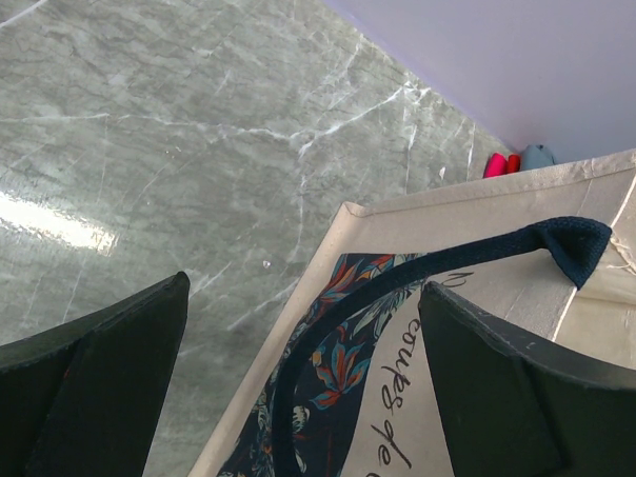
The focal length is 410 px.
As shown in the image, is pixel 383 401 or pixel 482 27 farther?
pixel 482 27

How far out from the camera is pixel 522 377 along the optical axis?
0.074m

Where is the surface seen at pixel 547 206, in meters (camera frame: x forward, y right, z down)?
(0.227, 0.127, -0.018)

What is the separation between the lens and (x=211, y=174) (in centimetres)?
35.4

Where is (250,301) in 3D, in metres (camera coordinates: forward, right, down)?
(0.367, -0.060, 0.056)

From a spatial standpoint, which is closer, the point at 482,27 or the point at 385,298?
the point at 385,298

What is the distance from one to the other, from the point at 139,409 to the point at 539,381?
97 millimetres

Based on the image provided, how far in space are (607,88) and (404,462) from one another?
443 mm

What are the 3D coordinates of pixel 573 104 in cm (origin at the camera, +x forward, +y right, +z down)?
(46.3, 29.0, -15.2)

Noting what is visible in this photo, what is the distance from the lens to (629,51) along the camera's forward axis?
0.383 meters

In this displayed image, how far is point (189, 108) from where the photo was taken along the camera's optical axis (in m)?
0.347

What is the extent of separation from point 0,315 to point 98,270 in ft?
0.215

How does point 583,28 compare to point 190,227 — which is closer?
point 190,227

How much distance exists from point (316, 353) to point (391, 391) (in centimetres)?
8.3

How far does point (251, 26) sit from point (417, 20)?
17.2cm

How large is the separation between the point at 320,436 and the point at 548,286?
0.516ft

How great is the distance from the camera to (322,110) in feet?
1.363

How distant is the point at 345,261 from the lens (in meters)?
0.371

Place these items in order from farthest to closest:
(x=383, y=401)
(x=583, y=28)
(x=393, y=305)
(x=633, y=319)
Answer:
(x=583, y=28) → (x=633, y=319) → (x=393, y=305) → (x=383, y=401)

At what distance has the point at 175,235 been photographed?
1.106ft

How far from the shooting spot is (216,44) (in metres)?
0.362

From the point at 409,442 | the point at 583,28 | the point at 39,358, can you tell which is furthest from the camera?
the point at 583,28

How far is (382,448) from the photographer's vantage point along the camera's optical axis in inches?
8.16
